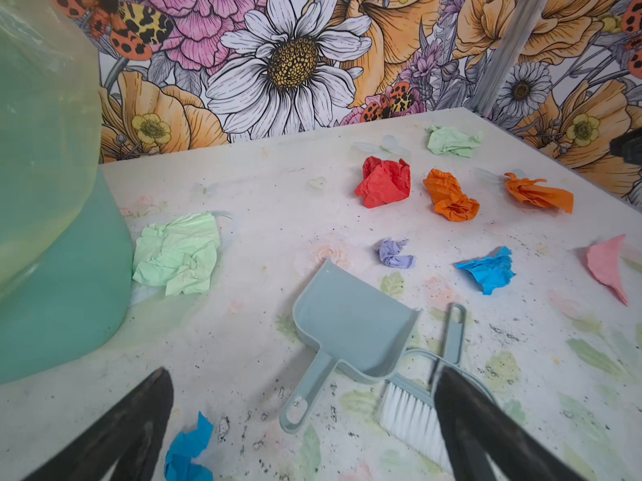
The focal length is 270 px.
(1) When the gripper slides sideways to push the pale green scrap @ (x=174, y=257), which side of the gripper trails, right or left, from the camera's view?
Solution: right
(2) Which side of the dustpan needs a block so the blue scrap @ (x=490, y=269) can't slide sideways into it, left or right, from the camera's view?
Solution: right
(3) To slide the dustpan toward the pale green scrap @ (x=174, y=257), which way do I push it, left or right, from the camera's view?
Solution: left
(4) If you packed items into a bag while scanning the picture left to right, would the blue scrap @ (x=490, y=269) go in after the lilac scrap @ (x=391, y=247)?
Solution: yes
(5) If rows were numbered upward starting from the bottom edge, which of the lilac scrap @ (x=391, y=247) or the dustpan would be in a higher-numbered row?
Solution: the lilac scrap
